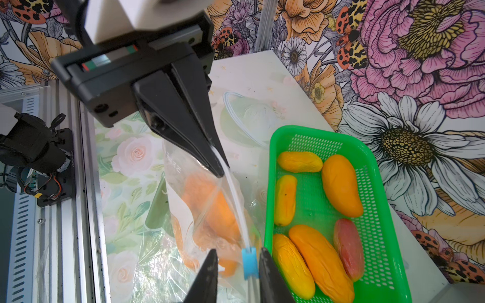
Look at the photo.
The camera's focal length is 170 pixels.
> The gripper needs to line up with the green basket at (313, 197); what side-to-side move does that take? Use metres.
0.201 m right, approximately.
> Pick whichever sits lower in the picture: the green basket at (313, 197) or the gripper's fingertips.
The gripper's fingertips are lower in the picture.
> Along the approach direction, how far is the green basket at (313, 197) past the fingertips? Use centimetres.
That'd be 30.6 cm.
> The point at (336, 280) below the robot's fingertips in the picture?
Yes.
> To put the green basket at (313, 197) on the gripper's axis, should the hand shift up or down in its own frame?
It's down in the gripper's frame.
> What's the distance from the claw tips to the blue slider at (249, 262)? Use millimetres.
Looks like 6 mm.
